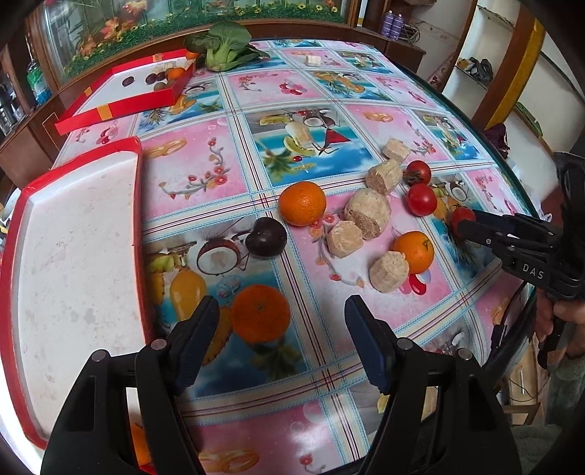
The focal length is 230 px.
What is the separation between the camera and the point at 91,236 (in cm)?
15.5

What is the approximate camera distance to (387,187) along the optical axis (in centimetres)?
18.0

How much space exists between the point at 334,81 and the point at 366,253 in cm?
32.7

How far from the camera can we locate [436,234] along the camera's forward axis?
0.606 feet

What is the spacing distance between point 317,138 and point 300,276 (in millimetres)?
160

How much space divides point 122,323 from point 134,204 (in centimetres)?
9.2

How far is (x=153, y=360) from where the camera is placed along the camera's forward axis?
6.2cm

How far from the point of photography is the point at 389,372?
63 millimetres

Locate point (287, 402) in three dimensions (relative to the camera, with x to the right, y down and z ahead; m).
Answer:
(0.004, 0.105, 0.119)

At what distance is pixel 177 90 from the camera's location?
0.852ft

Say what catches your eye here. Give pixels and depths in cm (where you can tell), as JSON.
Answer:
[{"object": "empty red tray", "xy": [73, 256]}, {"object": "orange", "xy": [260, 312], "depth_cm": 11.9}, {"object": "dark plum", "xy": [266, 241], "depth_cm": 14.9}, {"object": "green bok choy", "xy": [223, 48]}]

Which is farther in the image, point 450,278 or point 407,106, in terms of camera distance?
point 407,106

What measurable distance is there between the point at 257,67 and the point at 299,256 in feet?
1.253

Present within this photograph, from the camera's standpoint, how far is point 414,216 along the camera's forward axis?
0.192 meters

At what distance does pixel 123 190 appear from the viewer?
182 mm

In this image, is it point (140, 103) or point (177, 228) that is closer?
point (177, 228)

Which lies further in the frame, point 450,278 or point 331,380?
point 450,278

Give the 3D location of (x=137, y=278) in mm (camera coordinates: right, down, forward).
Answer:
(-93, 25, 122)
